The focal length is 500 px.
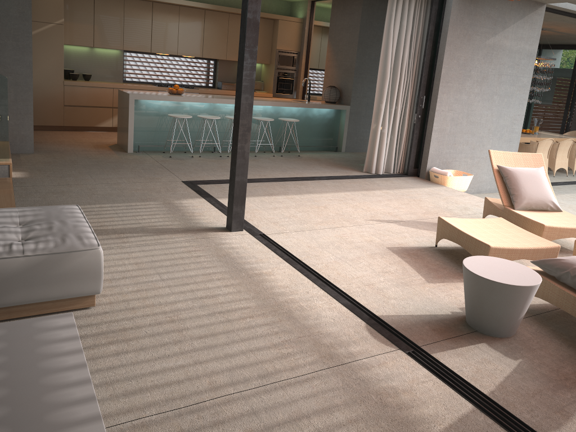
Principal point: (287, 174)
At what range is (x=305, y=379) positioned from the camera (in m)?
2.48

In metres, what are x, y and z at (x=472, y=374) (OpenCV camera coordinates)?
(1.00, 1.09, 2.70)

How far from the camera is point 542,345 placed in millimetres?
3085

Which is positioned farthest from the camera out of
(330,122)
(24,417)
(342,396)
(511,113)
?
(330,122)

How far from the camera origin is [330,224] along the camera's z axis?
5092 mm

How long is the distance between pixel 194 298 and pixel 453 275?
7.00 ft

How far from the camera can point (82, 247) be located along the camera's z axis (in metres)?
2.85

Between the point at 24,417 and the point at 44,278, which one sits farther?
the point at 44,278

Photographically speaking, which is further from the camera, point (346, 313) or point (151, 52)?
point (151, 52)

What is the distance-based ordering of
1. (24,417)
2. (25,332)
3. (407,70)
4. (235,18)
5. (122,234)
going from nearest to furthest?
(24,417) → (25,332) → (122,234) → (407,70) → (235,18)

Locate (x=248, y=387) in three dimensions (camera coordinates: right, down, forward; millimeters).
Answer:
(-187, 1023, 2381)

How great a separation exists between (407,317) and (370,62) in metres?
6.99

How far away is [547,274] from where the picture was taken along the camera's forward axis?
11.5 feet

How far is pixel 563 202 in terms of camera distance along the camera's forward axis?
855cm

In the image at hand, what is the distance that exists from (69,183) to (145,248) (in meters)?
2.18

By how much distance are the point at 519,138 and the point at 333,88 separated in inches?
136

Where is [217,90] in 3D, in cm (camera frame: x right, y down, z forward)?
(-144, -172, 1026)

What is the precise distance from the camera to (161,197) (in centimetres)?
540

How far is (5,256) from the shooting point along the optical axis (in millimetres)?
2635

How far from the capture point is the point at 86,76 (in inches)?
367

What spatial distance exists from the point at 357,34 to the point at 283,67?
217 centimetres

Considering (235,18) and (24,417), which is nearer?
(24,417)

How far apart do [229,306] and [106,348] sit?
81 cm
